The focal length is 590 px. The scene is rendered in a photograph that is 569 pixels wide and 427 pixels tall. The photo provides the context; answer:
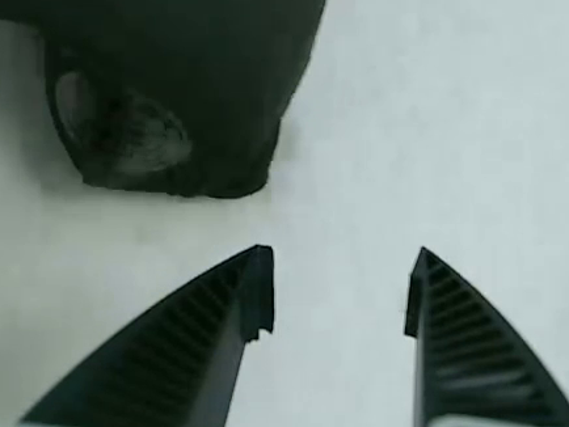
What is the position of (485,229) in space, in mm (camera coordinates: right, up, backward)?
(63, -5, -185)

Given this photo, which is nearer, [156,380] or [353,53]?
[156,380]

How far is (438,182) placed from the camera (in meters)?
0.184

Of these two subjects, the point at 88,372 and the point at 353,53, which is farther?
the point at 353,53

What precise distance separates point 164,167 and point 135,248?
2.6 centimetres

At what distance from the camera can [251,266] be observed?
12.4 cm

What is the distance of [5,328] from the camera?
180mm

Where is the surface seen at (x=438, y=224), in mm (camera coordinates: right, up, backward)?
(48, -3, -184)

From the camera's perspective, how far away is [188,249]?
0.182m

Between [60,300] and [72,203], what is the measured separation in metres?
0.029

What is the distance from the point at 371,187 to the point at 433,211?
21 millimetres

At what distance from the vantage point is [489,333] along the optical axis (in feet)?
0.328

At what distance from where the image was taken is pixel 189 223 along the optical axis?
182 millimetres

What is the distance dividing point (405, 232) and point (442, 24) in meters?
0.068

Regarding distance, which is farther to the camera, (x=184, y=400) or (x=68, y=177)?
(x=68, y=177)

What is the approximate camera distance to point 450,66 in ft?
0.607

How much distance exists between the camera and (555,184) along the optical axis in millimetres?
185

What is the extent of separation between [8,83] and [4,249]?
5.0 cm

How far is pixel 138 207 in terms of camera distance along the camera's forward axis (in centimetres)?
18.1

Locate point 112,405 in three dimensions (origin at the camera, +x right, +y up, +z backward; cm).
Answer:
(-2.5, -2.7, -8.8)

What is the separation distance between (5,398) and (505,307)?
0.153 m
